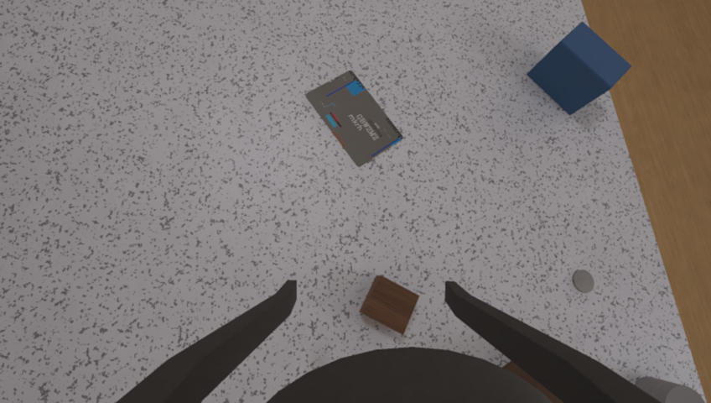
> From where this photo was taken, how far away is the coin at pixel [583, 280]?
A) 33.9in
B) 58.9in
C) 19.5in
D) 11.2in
D
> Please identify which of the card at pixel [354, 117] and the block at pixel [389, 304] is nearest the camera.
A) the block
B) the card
A
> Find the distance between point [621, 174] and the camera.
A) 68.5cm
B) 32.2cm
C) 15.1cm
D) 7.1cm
B
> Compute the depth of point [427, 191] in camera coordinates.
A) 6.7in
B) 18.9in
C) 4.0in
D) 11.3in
D
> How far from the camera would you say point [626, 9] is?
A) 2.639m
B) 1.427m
B
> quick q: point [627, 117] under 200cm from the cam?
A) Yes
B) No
A
